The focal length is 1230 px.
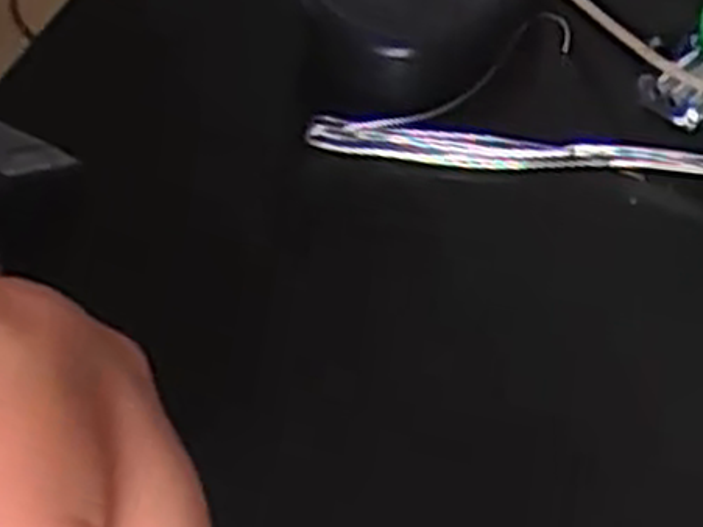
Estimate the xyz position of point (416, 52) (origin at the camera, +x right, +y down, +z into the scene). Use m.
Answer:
(0.022, -0.069, 0.401)

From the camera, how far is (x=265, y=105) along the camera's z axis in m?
0.394

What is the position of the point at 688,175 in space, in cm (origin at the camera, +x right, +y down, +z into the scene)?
(11.0, -2.9, 39.3)

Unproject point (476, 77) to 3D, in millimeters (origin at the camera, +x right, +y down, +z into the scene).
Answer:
(41, -62, 404)

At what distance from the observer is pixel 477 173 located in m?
0.400

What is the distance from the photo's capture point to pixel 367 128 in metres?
0.392

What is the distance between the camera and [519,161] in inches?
15.82

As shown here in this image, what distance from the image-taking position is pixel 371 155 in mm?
397

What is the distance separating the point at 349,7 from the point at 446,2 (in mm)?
33

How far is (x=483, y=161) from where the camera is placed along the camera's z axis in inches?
15.81

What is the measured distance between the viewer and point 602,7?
17.14 inches

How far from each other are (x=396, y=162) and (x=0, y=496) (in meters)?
0.222

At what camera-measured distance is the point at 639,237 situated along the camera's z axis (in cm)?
39.5

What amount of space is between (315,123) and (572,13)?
0.362 feet

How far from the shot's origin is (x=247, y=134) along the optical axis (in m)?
0.392
